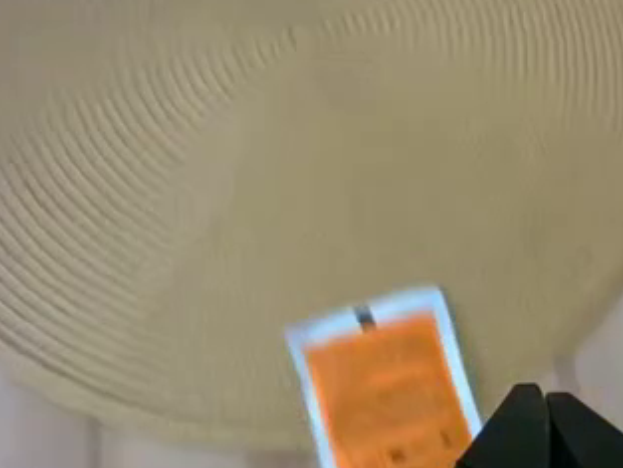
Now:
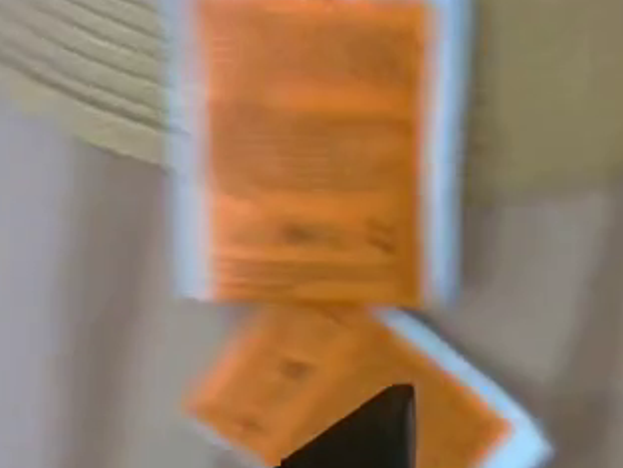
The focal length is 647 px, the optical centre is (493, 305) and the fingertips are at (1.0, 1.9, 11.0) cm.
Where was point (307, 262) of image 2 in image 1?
out of view
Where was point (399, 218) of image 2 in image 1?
[451, 424]
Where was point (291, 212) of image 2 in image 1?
[387, 443]
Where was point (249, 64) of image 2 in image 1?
[344, 374]
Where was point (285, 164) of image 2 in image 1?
[377, 418]
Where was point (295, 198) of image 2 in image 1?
[388, 434]
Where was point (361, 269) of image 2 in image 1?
[438, 461]
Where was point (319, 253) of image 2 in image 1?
[411, 461]
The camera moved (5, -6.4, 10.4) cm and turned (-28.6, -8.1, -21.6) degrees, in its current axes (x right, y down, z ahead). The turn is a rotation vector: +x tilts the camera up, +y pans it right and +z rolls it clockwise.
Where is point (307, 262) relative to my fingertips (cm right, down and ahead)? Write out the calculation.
Same point in image 1: out of view, so can't triangulate
Depth by eye ~ 16.1 cm
Right of the camera = (x - centre x) * depth / focal length = (307 - 493) * 16.1 / 647 = -4.6 cm
Down from the camera = (y - centre y) * depth / focal length = (262 - 305) * 16.1 / 647 = -1.1 cm
From the fingertips = (right, down, depth) - fingertips = (-4.6, -1.1, 16.1) - (1.0, 1.9, 11.0) = (-5.6, -3.0, 5.1) cm
Between the fingers? no
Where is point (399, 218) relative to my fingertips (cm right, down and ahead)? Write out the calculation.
Same point in image 1: (451, 424)
Lens distortion: small
Corrected for the turn = (451, 424) rotated by (28.6, 8.1, 21.6) degrees = (563, 93)
Shift in x = 563 - 399 = 164 px
Pixels from centre = 563 - 493 = 70 px
Depth = (focal length * move right - pixels from centre * move ahead) / shift = (647 * 5 - 70 * 10.4) / 164 = (3235 - 728) / 164 = 2507 / 164 = 15.3 cm
Right of the camera = (x - centre x) * depth / focal length = (399 - 493) * 15.3 / 647 = -2.2 cm
Down from the camera = (y - centre y) * depth / focal length = (218 - 305) * 15.3 / 647 = -2.1 cm
From the fingertips = (right, down, depth) - fingertips = (-2.2, -2.1, 15.3) - (1.0, 1.9, 11.0) = (-3.2, -4.0, 4.3) cm
Between the fingers? no
